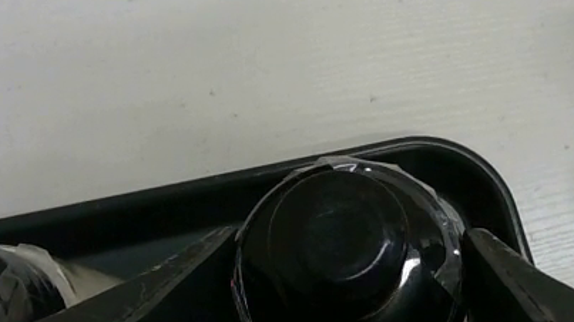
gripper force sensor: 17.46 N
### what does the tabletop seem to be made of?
wood or a wood-look laminate

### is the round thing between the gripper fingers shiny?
yes, it's shiny and catching the light.

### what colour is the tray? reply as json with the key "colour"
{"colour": "black"}

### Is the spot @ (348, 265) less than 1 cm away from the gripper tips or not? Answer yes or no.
no

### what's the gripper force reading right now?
the gripper force sensor reads 17.46 N.

